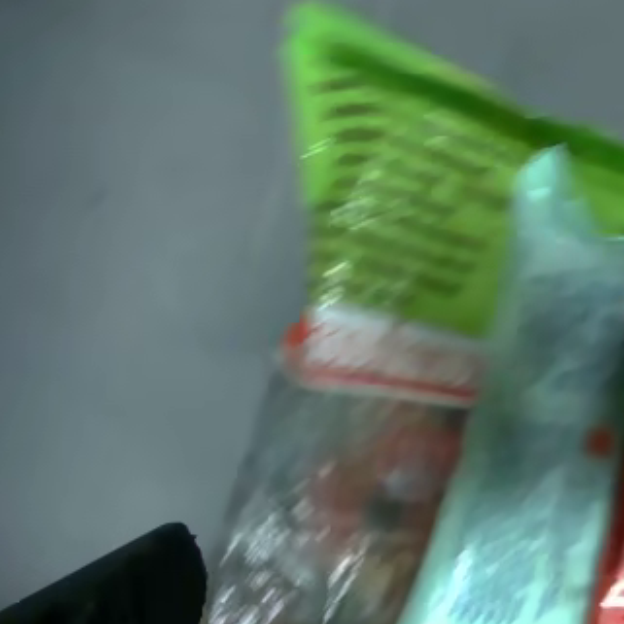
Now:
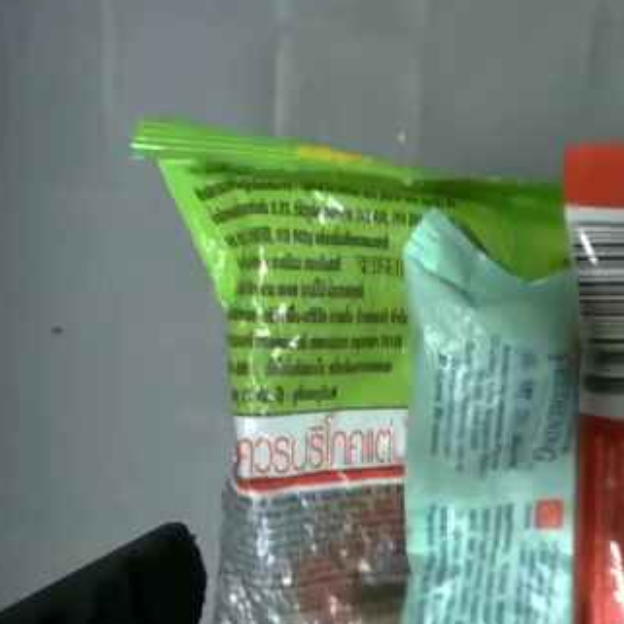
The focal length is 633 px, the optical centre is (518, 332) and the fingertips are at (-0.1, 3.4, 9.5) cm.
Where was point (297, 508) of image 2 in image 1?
[349, 408]
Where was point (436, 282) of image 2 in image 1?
[543, 213]
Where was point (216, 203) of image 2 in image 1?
[346, 95]
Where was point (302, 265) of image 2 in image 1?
[408, 173]
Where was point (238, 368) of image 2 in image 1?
[321, 258]
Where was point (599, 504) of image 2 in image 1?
out of view
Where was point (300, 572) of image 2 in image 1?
[336, 473]
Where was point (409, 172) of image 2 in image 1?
[528, 110]
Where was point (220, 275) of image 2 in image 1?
[311, 167]
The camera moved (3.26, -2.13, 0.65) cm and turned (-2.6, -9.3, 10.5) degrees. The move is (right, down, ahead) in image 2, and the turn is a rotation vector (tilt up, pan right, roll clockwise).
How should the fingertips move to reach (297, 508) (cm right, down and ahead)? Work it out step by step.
Match in image 1: (349, 408)
Lens distortion: small
Without the rotation = (349, 408) rotated by (2.6, 9.3, -10.5) degrees = (469, 397)
Shift in x = 469 - 297 = 172 px
Pixels from centre = 469 - 518 = -49 px
Depth = (focal length × move right - pixels from centre × move ahead) / shift = (633 × 3.26 - (-49) × 0.65) / 172 = (2063.58 - (-31.85)) / 172 = 2095.43 / 172 = 12.2 cm
Right of the camera = (x - centre x) × depth / focal length = (297 - 518) × 12.2 / 633 = -4.3 cm
Down from the camera = (y - centre y) × depth / focal length = (508 - 332) × 12.2 / 633 = 3.4 cm
Offset = (right, down, depth) - fingertips = (-4.3, 3.4, 12.2) - (-0.1, 3.4, 9.5) = (-4.2, 0.0, 2.7) cm
Between the fingers? no
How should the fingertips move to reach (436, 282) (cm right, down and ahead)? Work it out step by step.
Match in image 1: (543, 213)
Lens distortion: small
Without the rotation = (543, 213) rotated by (2.6, 9.3, -10.5) degrees = (622, 169)
Shift in x = 622 - 436 = 186 px
Pixels from centre = 622 - 518 = 104 px
Depth = (focal length × move right - pixels from centre × move ahead) / shift = (633 × 3.26 - 104 × 0.65) / 186 = (2063.58 - 67.6) / 186 = 1995.98 / 186 = 10.7 cm
Right of the camera = (x - centre x) × depth / focal length = (436 - 518) × 10.7 / 633 = -1.4 cm
Down from the camera = (y - centre y) × depth / focal length = (282 - 332) × 10.7 / 633 = -0.8 cm
Offset = (right, down, depth) - fingertips = (-1.4, -0.8, 10.7) - (-0.1, 3.4, 9.5) = (-1.3, -4.2, 1.2) cm
Between the fingers? no
